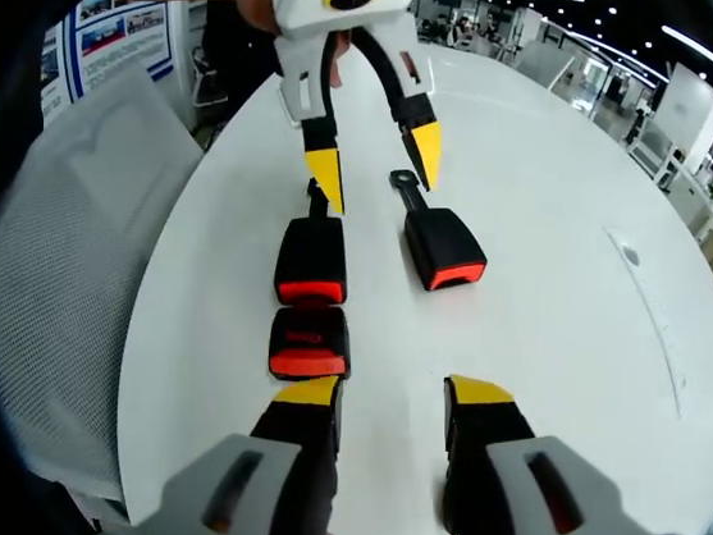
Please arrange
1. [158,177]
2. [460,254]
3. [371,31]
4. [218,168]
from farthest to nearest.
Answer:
[218,168] → [158,177] → [460,254] → [371,31]

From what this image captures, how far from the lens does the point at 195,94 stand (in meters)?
1.291

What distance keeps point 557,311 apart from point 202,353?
0.301m

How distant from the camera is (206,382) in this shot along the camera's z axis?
0.161 m

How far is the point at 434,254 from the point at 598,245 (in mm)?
264

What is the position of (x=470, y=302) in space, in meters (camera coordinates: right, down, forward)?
(0.091, 0.029, 0.204)

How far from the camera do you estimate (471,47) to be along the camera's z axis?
3.600m

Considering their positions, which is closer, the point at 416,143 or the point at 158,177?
the point at 416,143

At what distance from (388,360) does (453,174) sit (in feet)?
0.791

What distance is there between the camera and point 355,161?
0.312 meters

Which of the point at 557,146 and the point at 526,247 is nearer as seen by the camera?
the point at 526,247

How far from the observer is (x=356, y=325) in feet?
0.630

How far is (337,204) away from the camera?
0.183 metres

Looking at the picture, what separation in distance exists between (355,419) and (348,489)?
0.163ft

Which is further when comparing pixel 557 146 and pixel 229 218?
pixel 557 146

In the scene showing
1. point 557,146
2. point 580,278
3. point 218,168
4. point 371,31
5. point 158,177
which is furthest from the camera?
point 557,146

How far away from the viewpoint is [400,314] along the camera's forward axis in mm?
198

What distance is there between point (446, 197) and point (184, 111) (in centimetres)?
232.1

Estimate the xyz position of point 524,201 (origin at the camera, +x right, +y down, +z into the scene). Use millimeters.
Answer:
(209, -82, 285)

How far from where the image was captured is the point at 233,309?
19.6 cm

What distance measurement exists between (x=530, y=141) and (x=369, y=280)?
45.3 centimetres

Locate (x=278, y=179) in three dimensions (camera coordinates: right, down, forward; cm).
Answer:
(-9.1, -9.9, 28.9)

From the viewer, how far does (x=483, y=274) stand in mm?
219
